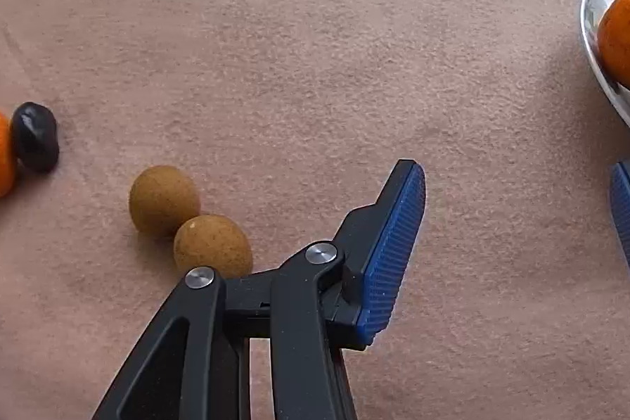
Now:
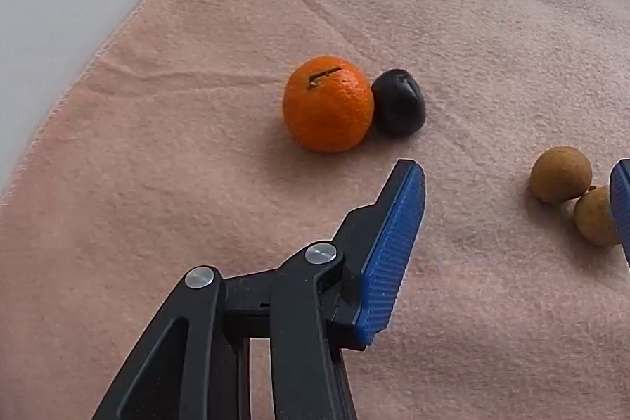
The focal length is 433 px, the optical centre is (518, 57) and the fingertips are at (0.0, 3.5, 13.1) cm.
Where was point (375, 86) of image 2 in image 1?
[13, 126]
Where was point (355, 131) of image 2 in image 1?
out of view
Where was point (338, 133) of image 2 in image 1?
out of view
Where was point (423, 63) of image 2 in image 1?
[76, 84]
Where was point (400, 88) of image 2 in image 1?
[22, 124]
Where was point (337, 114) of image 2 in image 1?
out of view
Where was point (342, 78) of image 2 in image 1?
out of view
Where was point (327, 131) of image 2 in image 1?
out of view
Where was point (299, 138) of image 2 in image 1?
out of view
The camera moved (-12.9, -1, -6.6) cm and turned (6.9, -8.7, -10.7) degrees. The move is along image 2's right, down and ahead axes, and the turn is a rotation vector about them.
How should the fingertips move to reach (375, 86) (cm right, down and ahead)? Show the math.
Same point in image 1: (13, 126)
Lens distortion: too large to triangulate
Estimated depth ≈ 16.7 cm
Right of the camera ≈ -5.7 cm
Down from the camera ≈ 1.2 cm
From the fingertips = (right, down, depth) - fingertips = (-5.7, 1.2, 16.7) - (0.0, 3.5, 13.1) = (-5.7, -2.3, 3.6) cm
Is that point where the fingertips would close? no
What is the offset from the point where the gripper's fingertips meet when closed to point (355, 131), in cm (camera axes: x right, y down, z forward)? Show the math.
Same point in image 1: out of view, so can't triangulate
Estimated depth ≈ 15.0 cm
Right of the camera ≈ -6.0 cm
Down from the camera ≈ 2.7 cm
From the fingertips = (right, down, depth) - fingertips = (-6.0, 2.7, 15.0) - (0.0, 3.5, 13.1) = (-6.0, -0.8, 1.9) cm
Is that point where the fingertips would close? no
